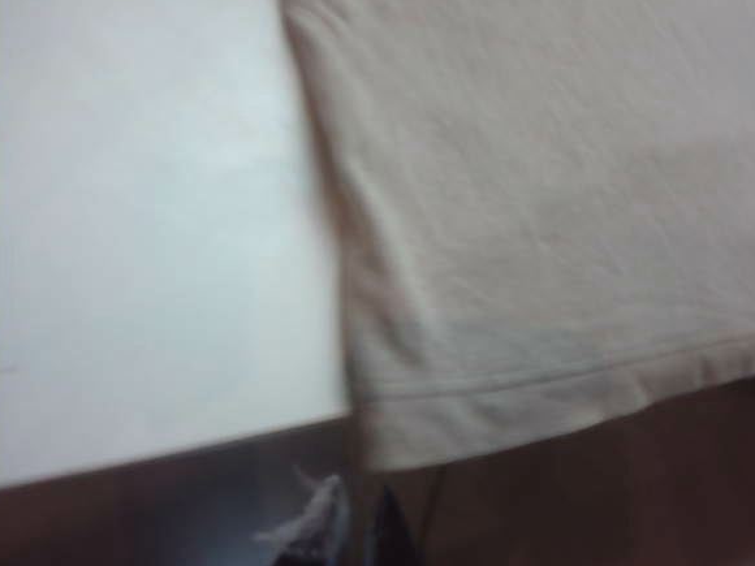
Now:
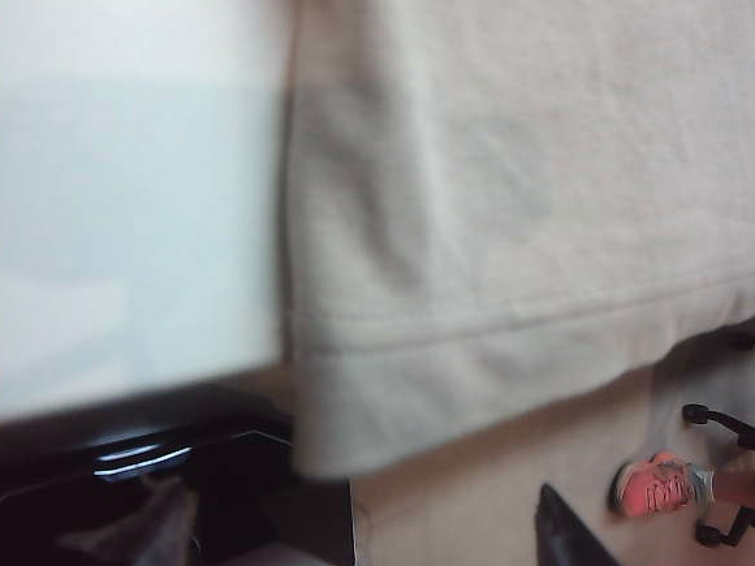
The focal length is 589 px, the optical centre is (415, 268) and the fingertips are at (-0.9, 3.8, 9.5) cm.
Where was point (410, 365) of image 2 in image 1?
[424, 408]
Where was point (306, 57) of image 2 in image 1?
[348, 260]
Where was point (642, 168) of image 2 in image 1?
[580, 282]
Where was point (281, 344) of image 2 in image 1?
[352, 404]
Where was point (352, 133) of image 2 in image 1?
[373, 289]
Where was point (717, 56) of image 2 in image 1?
[631, 203]
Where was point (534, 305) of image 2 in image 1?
[509, 374]
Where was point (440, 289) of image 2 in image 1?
[437, 365]
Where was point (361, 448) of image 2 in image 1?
[400, 454]
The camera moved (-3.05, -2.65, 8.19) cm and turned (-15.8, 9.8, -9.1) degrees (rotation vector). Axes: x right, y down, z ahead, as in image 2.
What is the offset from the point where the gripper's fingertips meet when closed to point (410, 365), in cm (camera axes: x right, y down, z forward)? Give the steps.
Same point in image 1: (424, 408)
Lens distortion: small
Without the rotation = (424, 408) rotated by (15.8, -9.8, 9.1) degrees = (314, 236)
Shift in y = 236 - 365 = -129 px
Pixels from centre = 236 - 268 = -32 px
Depth = (focal length * move down - pixels from centre * move ahead) / shift = (589 * (-2.65) - (-32) * 8.19) / (-129) = (-1560.85 - (-262.08)) / (-129) = -1298.77 / (-129) = 10.1 cm
Right of the camera = (x - centre x) * depth / focal length = (410 - 415) * 10.1 / 589 = -0.1 cm
Down from the camera = (y - centre y) * depth / focal length = (365 - 268) * 10.1 / 589 = 1.7 cm
From the fingertips = (right, down, depth) - fingertips = (-0.1, 1.7, 10.1) - (-0.9, 3.8, 9.5) = (0.8, -2.1, 0.6) cm
Between the fingers? no
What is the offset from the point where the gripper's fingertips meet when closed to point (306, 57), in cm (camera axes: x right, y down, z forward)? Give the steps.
Same point in image 1: (348, 260)
Lens distortion: small
Without the rotation = (348, 260) rotated by (15.8, -9.8, 9.1) degrees = (253, 69)
Shift in x = 253 - 306 = -53 px
Pixels from centre = 253 - 415 = -162 px
Depth = (focal length * move right - pixels from centre * move ahead) / shift = (589 * (-3.05) - (-162) * 8.19) / (-53) = (-1796.45 - (-1326.78)) / (-53) = -469.67 / (-53) = 8.9 cm
Right of the camera = (x - centre x) * depth / focal length = (306 - 415) * 8.9 / 589 = -1.6 cm
Down from the camera = (y - centre y) * depth / focal length = (57 - 268) * 8.9 / 589 = -3.2 cm
From the fingertips = (right, down, depth) - fingertips = (-1.6, -3.2, 8.9) - (-0.9, 3.8, 9.5) = (-0.7, -7.0, -0.6) cm
Between the fingers? no
